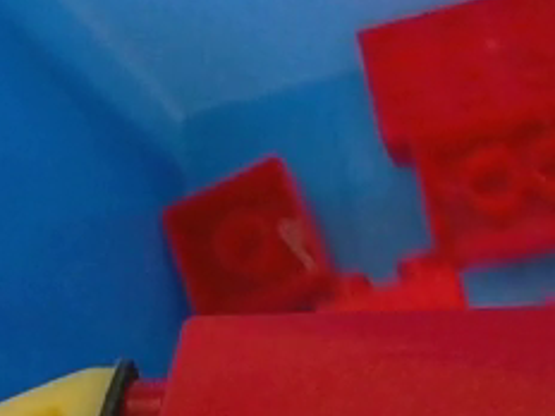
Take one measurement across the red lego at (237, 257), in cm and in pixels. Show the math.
Actual size ≈ 3.3 cm
Edge pixels: (185, 282), (315, 220)
Size in the image = sqrt((315 - 185)^2 + (282 - 220)^2) = 144 px
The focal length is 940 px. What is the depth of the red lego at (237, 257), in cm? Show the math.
Depth = focal length * actual size / size in the image = 940 * 3.3 / 144 = 21.5 cm
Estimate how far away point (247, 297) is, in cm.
21.3
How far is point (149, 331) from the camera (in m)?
0.199
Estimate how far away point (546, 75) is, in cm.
22.4
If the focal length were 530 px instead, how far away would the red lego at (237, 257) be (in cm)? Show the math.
Depth = focal length * actual size / size in the image = 530 * 3.3 / 144 = 12.1 cm
